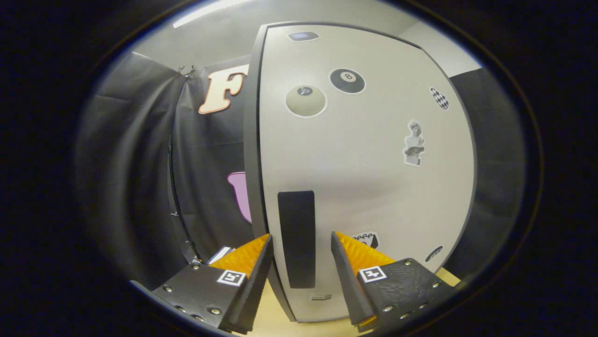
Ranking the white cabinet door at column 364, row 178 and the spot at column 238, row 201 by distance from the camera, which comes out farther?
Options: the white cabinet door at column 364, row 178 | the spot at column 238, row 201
the spot at column 238, row 201
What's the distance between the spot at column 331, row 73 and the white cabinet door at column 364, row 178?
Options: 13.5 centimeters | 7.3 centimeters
13.5 centimeters
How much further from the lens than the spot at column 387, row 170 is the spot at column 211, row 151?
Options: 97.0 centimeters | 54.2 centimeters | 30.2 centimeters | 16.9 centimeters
54.2 centimeters
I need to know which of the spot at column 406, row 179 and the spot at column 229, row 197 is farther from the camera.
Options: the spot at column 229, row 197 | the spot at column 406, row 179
the spot at column 229, row 197
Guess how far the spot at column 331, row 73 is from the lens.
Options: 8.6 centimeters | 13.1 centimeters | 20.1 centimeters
13.1 centimeters
